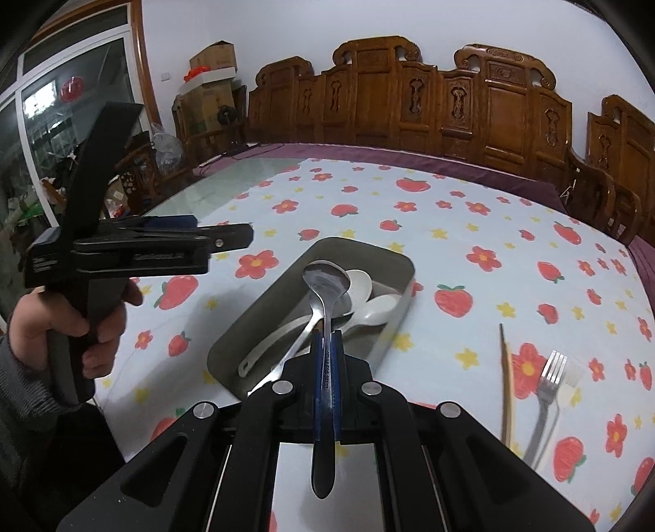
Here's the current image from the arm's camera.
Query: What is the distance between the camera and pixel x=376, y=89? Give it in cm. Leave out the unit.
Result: 106.7
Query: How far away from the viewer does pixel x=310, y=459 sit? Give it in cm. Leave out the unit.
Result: 16.8
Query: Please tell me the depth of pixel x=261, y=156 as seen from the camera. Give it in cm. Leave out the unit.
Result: 134.0
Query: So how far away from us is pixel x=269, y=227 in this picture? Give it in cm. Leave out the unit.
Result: 45.0
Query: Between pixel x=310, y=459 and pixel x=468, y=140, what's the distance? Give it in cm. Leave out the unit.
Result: 129.7
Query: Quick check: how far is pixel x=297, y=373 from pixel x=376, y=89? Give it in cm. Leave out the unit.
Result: 145.9
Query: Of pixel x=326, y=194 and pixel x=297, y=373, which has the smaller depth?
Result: pixel x=297, y=373
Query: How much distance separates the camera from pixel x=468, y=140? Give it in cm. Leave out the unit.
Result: 92.9
